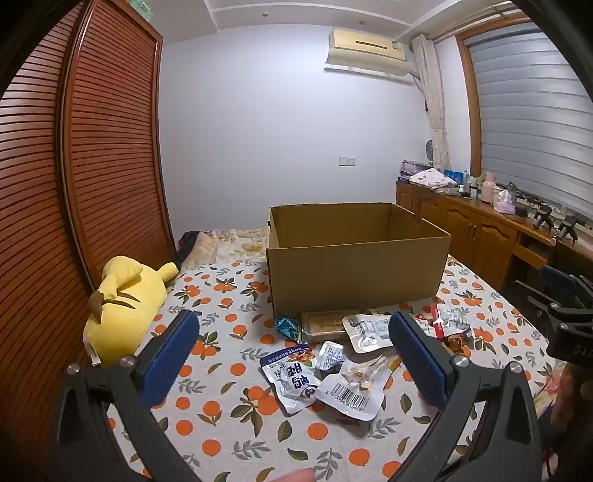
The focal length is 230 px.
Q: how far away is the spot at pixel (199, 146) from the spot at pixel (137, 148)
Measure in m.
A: Best guess: 1.167 meters.
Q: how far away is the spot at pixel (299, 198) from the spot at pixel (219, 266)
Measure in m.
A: Best guess: 1.807 meters.
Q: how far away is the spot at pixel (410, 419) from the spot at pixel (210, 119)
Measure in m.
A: Best guess: 2.330 meters.
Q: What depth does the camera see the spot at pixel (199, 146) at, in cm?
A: The depth is 189.4 centimeters.
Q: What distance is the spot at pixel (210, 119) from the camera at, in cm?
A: Roughly 181.0 centimeters from the viewpoint.
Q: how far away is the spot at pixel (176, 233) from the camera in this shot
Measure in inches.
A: Roughly 86.4 inches from the viewpoint.
